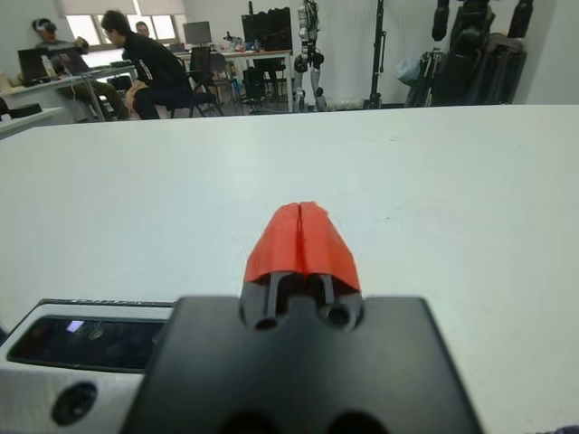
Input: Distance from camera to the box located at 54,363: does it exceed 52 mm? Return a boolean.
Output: true
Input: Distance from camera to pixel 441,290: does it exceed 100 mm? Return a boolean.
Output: true
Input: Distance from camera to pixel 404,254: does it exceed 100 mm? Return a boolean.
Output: true
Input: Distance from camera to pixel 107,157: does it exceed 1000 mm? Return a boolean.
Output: false
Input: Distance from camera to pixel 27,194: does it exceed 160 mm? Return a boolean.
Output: true
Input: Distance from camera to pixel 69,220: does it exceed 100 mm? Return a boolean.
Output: true
